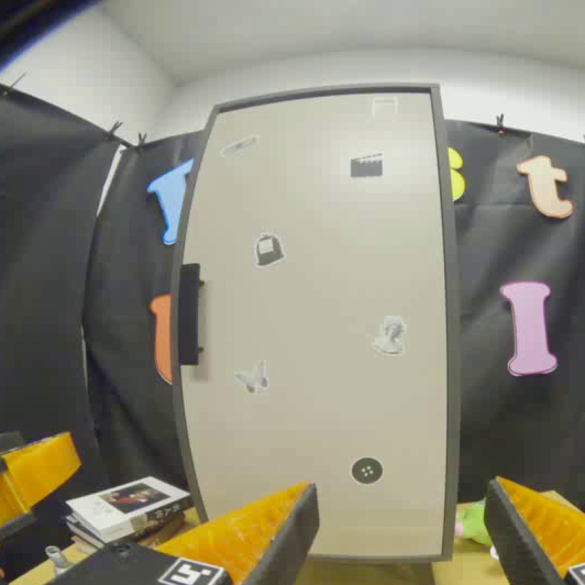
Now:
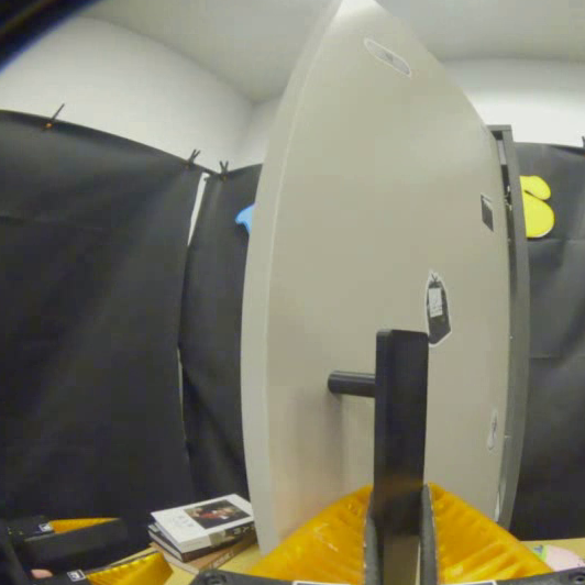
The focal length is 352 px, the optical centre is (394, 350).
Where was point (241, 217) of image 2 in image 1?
[152, 188]
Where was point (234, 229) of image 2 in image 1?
[146, 200]
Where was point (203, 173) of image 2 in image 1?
[121, 145]
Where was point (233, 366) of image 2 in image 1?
[141, 325]
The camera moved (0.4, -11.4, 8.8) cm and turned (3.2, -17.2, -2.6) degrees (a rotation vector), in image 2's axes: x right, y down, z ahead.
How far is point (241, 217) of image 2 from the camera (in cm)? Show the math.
In image 1: (152, 188)
Lens distortion: too large to triangulate
Depth by eye ≈ 97.1 cm
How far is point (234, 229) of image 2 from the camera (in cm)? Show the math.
In image 1: (146, 200)
Lens distortion: too large to triangulate
Depth by eye ≈ 97.5 cm
